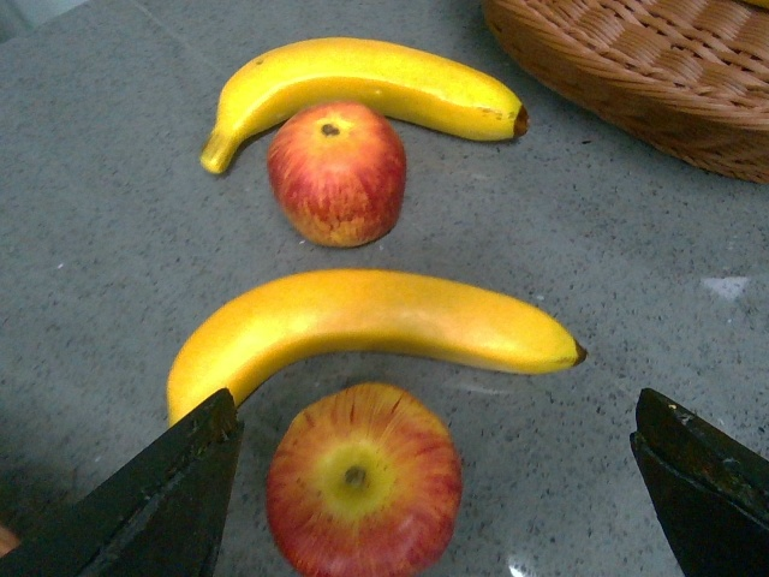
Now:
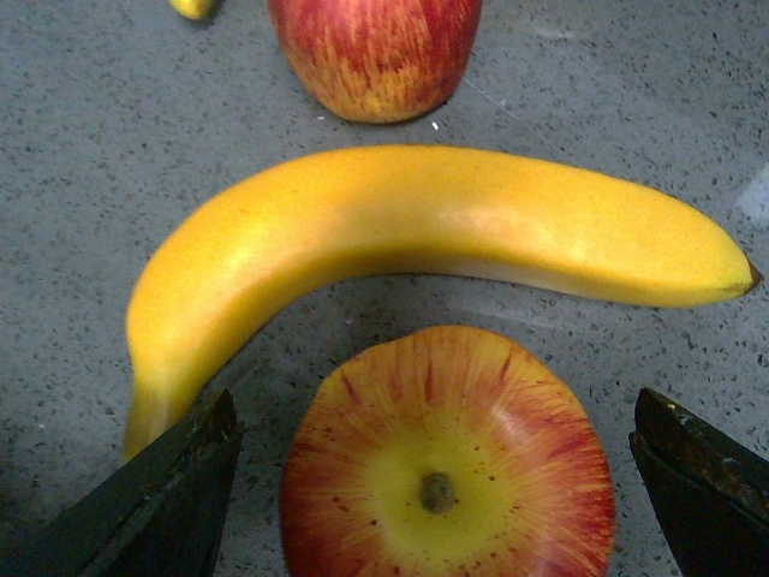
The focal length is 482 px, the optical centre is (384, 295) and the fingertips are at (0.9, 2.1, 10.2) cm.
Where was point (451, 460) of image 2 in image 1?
[363, 457]
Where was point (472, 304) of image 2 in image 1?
[403, 372]
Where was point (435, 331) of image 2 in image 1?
[360, 385]
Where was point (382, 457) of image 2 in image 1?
[325, 456]
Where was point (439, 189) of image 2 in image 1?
[375, 297]
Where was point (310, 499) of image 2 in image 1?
[284, 481]
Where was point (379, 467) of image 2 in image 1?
[323, 462]
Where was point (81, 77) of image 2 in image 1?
[135, 211]
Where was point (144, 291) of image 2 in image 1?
[179, 362]
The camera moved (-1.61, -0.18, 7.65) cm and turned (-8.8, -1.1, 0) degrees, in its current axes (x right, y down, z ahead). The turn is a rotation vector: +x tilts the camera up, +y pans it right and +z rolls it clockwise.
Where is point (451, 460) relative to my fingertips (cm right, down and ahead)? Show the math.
Same point in image 1: (363, 457)
Lens distortion: small
Without the rotation = (363, 457) rotated by (8.8, 1.1, 0) degrees = (373, 378)
Shift in y = 378 - 460 = -82 px
Pixels from centre = 378 - 295 = 83 px
Depth = (focal length · move down - pixels from centre · move ahead) / shift = (482 · (-0.18) - 83 · 7.65) / (-82) = (-86.76 - 634.95) / (-82) = -721.71 / (-82) = 8.8 cm
Right of the camera = (x - centre x) · depth / focal length = (451 - 384) · 8.8 / 482 = 1.2 cm
Down from the camera = (y - centre y) · depth / focal length = (460 - 295) · 8.8 / 482 = 3.0 cm
Offset = (right, down, depth) - fingertips = (1.2, 3.0, 8.8) - (0.9, 2.1, 10.2) = (0.3, 0.9, -1.4) cm
Between the fingers? yes
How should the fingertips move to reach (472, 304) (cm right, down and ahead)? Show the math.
Same point in image 1: (403, 372)
Lens distortion: small
Without the rotation = (403, 372) rotated by (8.8, 1.1, 0) degrees = (412, 297)
Shift in x = 412 - 472 = -60 px
Pixels from centre = 412 - 384 = 28 px
Depth = (focal length · move right - pixels from centre · move ahead) / shift = (482 · (-1.61) - 28 · 7.65) / (-60) = (-776.02 - 214.2) / (-60) = -990.22 / (-60) = 16.5 cm
Right of the camera = (x - centre x) · depth / focal length = (472 - 384) · 16.5 / 482 = 3.0 cm
Down from the camera = (y - centre y) · depth / focal length = (304 - 295) · 16.5 / 482 = 0.3 cm
Offset = (right, down, depth) - fingertips = (3.0, 0.3, 16.5) - (0.9, 2.1, 10.2) = (2.1, -1.8, 6.3) cm
Between the fingers? no
